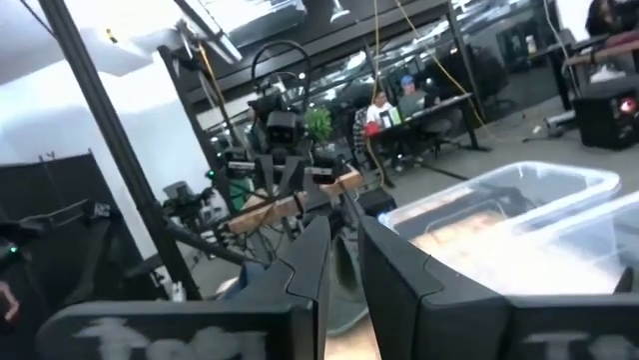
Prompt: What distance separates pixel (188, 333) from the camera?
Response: 4 centimetres

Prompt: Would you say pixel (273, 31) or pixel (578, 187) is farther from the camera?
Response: Pixel (273, 31)

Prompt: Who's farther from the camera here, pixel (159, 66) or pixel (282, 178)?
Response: Pixel (159, 66)

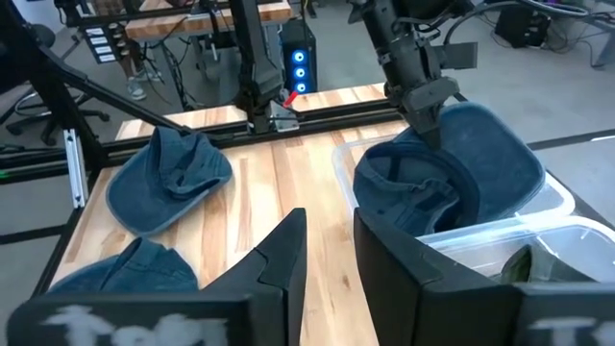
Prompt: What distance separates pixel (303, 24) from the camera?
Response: 234 centimetres

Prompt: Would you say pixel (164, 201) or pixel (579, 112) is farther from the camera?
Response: Pixel (579, 112)

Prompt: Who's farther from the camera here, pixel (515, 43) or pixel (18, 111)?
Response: Pixel (515, 43)

